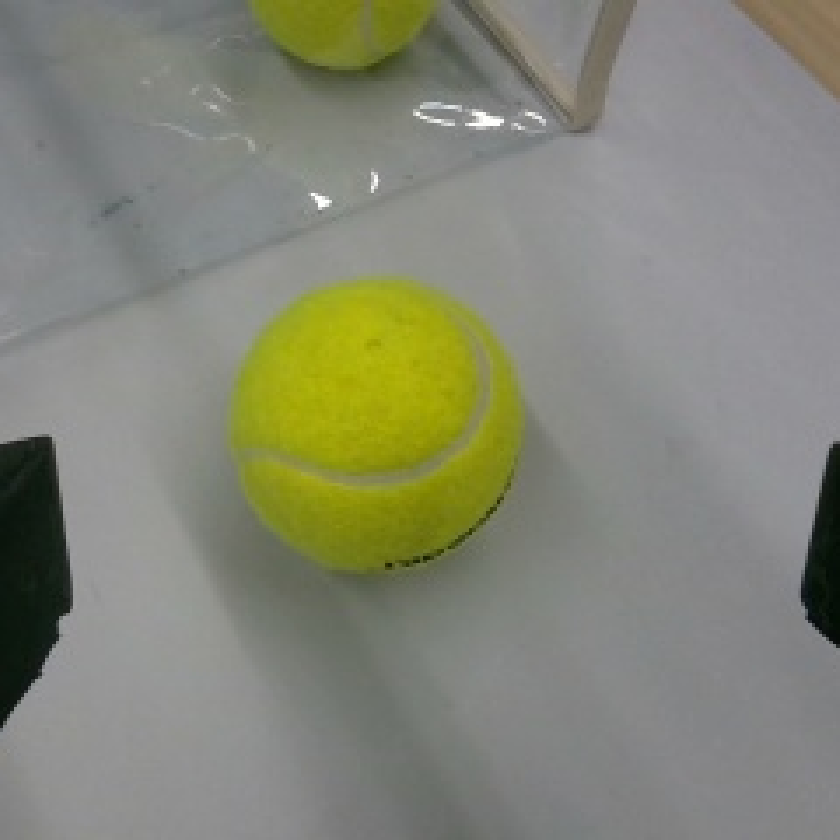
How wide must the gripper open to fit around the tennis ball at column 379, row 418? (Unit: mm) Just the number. 61
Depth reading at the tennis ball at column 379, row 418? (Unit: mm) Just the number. 144
